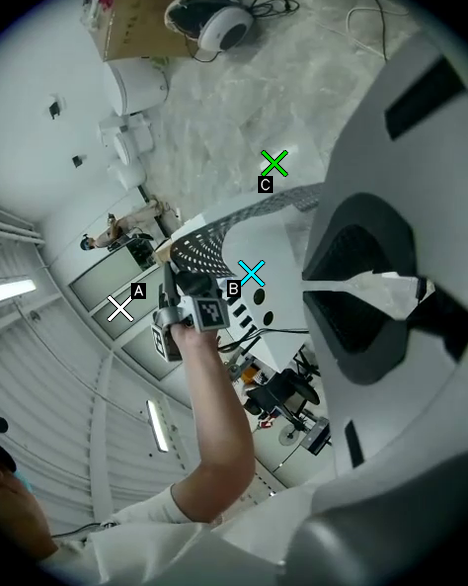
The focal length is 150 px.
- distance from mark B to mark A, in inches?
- Around 140in
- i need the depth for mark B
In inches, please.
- Around 34in
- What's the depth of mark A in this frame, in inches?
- Around 119in
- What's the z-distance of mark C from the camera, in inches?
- Around 28in
